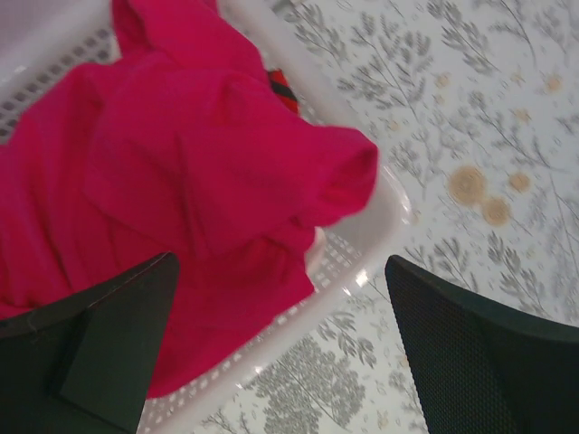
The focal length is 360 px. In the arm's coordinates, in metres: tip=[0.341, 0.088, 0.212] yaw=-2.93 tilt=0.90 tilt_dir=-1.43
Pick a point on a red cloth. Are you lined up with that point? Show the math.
Red cloth: pixel (166, 149)
Spot straight below the gripper: (269, 250)
Gap right in the image ≈ -0.062 m
Gap up in the image ≈ 0.059 m
Image right, in the arm's axes = (cos(yaw), sin(yaw)) = (cos(-2.93), sin(-2.93)) = (-0.978, -0.210)
Image up, in the arm's axes = (-sin(yaw), cos(yaw)) = (0.210, -0.978)
Move = gap right * image right + gap up * image up = -0.062 * (-0.978, -0.210) + 0.059 * (0.210, -0.978) = (0.073, -0.045) m
Target = tip + move = (0.341, 0.088) + (0.073, -0.045) = (0.414, 0.043) m
Distance to move = sqrt(0.073^2 + (-0.045)^2) = 0.086 m
Lined up (within 0.02 m)? 0.086 >= 0.02, so no
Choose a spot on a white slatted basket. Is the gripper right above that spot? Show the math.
White slatted basket: pixel (73, 35)
Spot straight below the gripper: (269, 250)
Gap right in the image ≈ -0.134 m
Gap up in the image ≈ 0.144 m
Image right, in the arm's axes = (cos(yaw), sin(yaw)) = (cos(-2.93), sin(-2.93)) = (-0.978, -0.210)
Image up, in the arm's axes = (-sin(yaw), cos(yaw)) = (0.210, -0.978)
Move = gap right * image right + gap up * image up = -0.134 * (-0.978, -0.210) + 0.144 * (0.210, -0.978) = (0.161, -0.113) m
Target = tip + move = (0.341, 0.088) + (0.161, -0.113) = (0.502, -0.025) m
Distance to move = sqrt(0.161^2 + (-0.113)^2) = 0.197 m
Lined up (within 0.02 m)? 0.197 >= 0.02, so no
